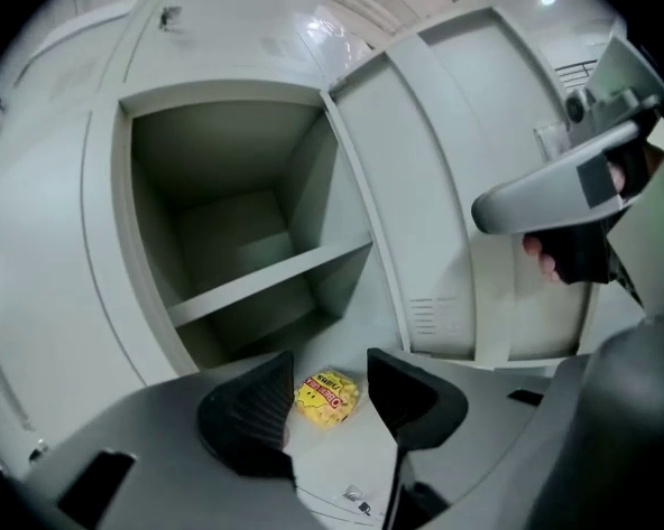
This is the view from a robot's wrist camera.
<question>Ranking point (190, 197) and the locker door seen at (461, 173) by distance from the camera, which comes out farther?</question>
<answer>point (190, 197)</answer>
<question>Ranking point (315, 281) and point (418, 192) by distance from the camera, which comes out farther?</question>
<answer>point (315, 281)</answer>
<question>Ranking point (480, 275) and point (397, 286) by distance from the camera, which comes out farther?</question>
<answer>point (397, 286)</answer>
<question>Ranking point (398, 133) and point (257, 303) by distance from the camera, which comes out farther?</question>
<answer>point (257, 303)</answer>
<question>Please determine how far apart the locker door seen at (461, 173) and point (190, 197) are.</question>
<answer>about 0.523 m</answer>
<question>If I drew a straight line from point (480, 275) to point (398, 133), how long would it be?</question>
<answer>about 0.178 m</answer>
